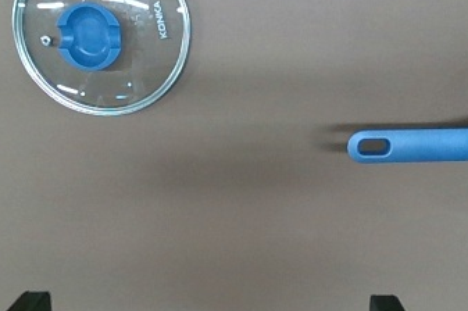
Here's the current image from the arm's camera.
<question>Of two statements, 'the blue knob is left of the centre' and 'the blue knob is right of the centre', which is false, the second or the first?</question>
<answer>the second</answer>
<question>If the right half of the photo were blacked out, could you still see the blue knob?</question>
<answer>yes</answer>
